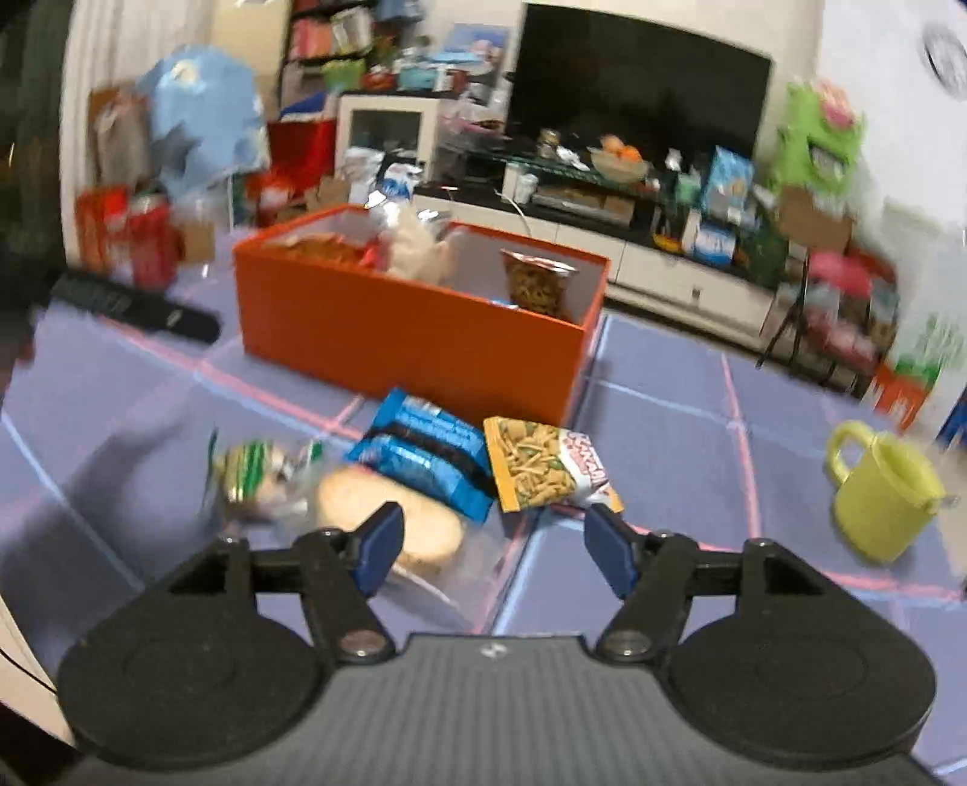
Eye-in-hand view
the yellow-green mug depth (from camera):
250 mm
the yellow stick-snack bag width estimate:
72 mm
farther from viewpoint the orange box vs the green-striped packet:
the orange box
